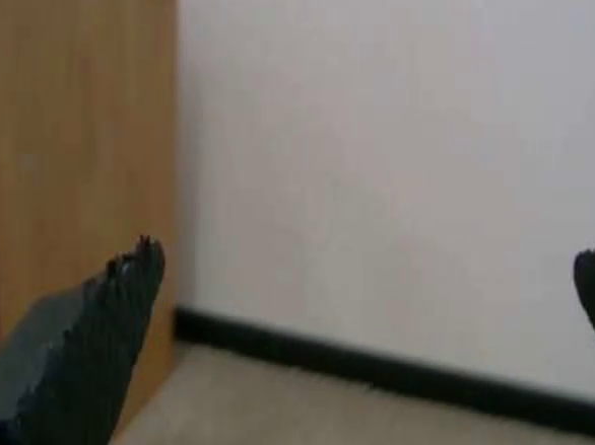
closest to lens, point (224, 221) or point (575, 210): Point (575, 210)
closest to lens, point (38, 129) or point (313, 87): Point (38, 129)
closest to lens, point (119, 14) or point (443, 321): Point (119, 14)
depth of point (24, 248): 18.6 in
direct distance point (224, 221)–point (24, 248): 14.6 in
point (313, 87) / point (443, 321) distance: 13.2 in
